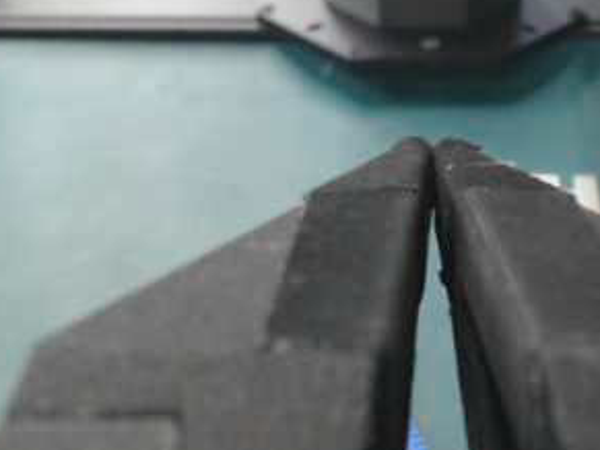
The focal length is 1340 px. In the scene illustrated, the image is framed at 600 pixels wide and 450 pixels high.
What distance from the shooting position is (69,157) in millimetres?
646

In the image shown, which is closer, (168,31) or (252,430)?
(252,430)

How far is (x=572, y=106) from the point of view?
25.78 inches

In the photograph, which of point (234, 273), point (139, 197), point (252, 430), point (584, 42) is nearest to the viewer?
point (252, 430)

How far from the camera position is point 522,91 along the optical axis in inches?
26.32

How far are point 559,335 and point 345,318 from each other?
15 mm

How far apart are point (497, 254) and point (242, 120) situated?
22.13 inches

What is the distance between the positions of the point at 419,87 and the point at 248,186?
4.60 inches

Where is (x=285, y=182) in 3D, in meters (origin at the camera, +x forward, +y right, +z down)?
(0.620, -0.007, -0.019)

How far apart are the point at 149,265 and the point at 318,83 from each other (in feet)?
0.537

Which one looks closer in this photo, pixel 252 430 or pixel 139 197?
pixel 252 430

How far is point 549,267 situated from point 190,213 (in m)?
0.503

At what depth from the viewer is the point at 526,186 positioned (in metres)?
0.132

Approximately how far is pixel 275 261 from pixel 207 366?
0.020m

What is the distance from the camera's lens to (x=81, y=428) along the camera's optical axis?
0.277ft

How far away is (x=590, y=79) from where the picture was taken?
67.5 centimetres

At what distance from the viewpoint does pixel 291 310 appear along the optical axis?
0.100m

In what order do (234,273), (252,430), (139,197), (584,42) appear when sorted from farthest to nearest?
(584,42), (139,197), (234,273), (252,430)

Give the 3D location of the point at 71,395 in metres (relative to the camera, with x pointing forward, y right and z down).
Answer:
(0.088, -0.014, 0.011)

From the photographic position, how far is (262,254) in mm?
113

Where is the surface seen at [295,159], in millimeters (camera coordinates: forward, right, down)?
(635, -2, -31)

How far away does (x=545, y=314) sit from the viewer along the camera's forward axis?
9.6 centimetres

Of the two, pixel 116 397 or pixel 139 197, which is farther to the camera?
pixel 139 197
